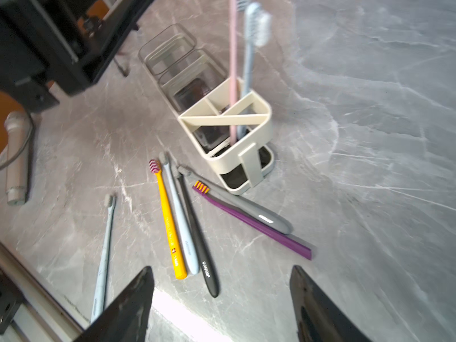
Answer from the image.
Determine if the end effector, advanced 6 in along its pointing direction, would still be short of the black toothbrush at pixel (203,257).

No.

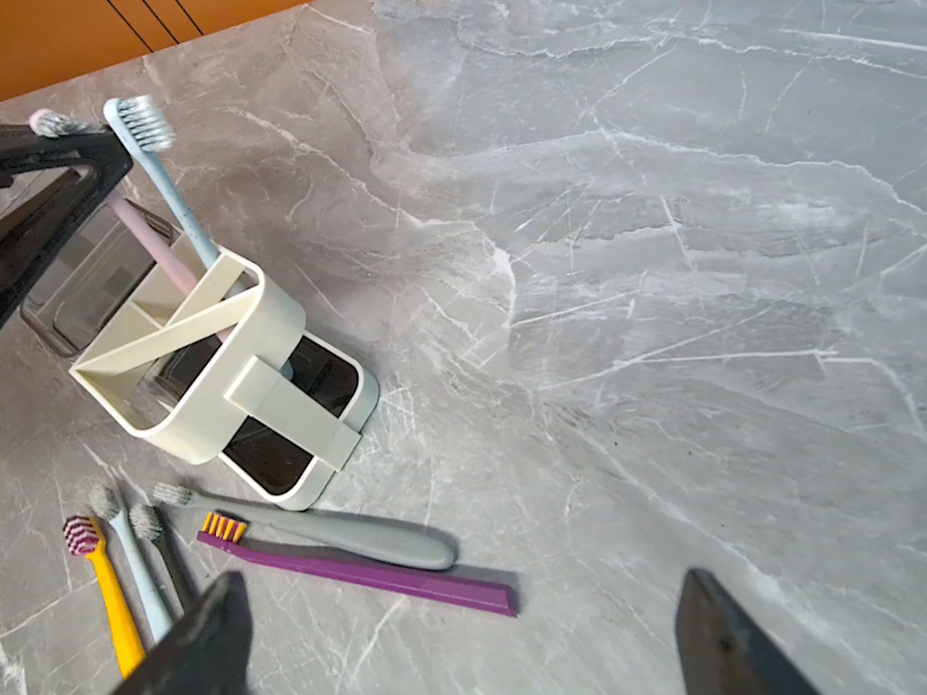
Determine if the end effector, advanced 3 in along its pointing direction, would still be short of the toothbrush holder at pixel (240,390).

Yes.

